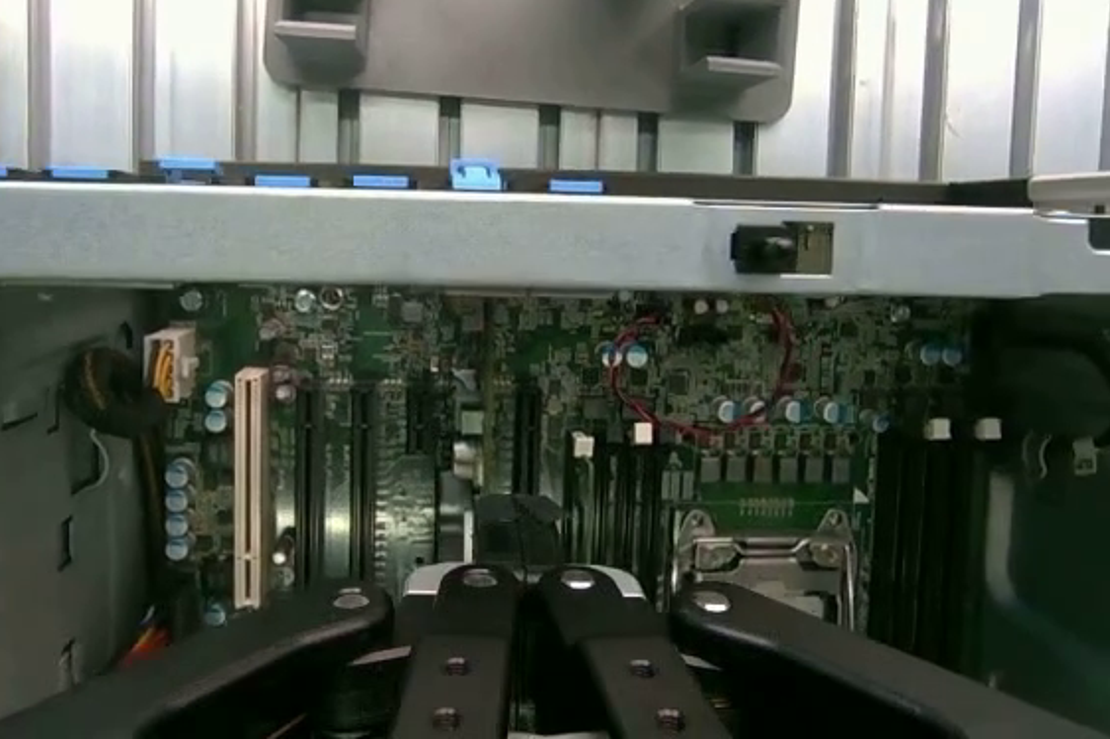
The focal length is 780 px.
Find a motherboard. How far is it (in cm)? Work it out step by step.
Pixel: (692, 433)
Edge pixels: (166, 455), (875, 457)
Span in pixels = √((875 − 166)² + (457 − 455)²) = 709 px
Real span ≈ 27.3 cm
Depth = focal length × real span ÷ span in pixels = 780 × 27.3 ÷ 709 = 30.0 cm
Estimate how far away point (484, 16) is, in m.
0.304
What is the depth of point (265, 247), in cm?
13.8
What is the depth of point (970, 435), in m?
0.293
